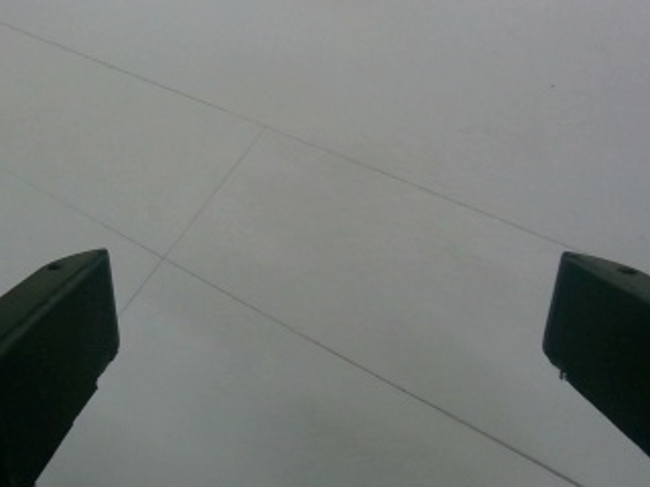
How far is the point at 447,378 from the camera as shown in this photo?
182 millimetres

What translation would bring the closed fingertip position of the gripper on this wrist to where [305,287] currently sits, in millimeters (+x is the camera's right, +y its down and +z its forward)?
(-8, 13, 87)

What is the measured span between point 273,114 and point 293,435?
0.167 metres

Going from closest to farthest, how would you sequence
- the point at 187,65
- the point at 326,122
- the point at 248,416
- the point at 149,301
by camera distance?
1. the point at 248,416
2. the point at 149,301
3. the point at 326,122
4. the point at 187,65

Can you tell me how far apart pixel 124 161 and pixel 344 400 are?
0.169 m

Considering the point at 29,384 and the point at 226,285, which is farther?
the point at 226,285

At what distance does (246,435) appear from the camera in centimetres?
17.1

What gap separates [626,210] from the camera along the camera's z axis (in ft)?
0.712

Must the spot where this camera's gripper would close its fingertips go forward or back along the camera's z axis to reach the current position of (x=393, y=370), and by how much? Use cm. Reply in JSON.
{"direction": "forward", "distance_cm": 7.0}

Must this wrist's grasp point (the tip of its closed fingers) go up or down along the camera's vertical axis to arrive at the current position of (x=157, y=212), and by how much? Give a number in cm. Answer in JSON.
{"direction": "up", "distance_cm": 2.2}

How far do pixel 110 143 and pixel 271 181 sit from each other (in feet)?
0.319

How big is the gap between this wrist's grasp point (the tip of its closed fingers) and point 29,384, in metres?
0.068

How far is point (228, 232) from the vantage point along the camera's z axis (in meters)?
0.213

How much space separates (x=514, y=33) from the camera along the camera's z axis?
0.905ft

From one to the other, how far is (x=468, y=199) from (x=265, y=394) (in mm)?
132

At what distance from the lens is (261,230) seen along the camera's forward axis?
0.213 m

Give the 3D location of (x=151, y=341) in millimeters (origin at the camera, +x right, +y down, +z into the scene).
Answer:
(-76, 43, 188)

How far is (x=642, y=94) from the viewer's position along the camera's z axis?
251mm

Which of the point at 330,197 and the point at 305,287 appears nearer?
the point at 305,287

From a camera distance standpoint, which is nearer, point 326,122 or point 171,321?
point 171,321

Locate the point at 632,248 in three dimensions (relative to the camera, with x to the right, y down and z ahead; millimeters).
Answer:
(136, 2, 208)

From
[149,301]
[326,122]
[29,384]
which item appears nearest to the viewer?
[29,384]

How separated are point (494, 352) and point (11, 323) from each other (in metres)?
0.173

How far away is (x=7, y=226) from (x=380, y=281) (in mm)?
192

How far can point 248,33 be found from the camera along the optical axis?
282 millimetres

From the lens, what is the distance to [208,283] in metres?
0.201

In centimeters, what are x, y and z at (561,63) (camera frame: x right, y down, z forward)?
(13.4, -10.3, 26.3)
